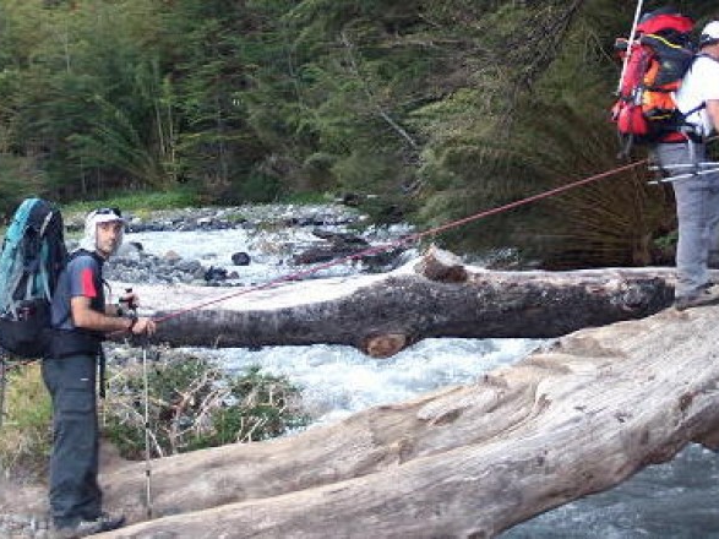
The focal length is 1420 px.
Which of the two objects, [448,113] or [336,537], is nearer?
[336,537]

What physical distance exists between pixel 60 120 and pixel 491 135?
31.1 meters

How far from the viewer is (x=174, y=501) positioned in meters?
6.76

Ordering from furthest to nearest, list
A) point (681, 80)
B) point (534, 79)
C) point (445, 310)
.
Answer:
point (534, 79) → point (445, 310) → point (681, 80)

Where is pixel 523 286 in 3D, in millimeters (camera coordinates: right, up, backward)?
(1050, -106, -9050)

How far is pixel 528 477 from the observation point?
5.92 meters

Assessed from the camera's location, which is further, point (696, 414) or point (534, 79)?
point (534, 79)

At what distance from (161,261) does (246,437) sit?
465 inches

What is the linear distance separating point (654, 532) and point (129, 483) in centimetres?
275

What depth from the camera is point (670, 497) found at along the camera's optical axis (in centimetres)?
801

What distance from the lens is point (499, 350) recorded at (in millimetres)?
11759

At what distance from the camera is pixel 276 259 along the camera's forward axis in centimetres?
2044

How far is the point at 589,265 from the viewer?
12443 millimetres

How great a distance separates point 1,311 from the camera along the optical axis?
6381 mm

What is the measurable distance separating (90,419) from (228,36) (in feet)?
111

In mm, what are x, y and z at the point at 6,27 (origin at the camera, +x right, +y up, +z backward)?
(-11201, 7690, -45496)

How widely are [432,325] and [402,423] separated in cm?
220

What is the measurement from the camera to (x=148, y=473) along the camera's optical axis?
676 centimetres

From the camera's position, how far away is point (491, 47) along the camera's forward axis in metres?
12.2

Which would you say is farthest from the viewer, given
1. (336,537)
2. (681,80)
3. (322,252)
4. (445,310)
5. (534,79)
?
(322,252)

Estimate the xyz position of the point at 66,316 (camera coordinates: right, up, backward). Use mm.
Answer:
(-1303, -210, -6372)

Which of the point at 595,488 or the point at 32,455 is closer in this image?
the point at 595,488

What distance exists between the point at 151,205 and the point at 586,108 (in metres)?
25.6
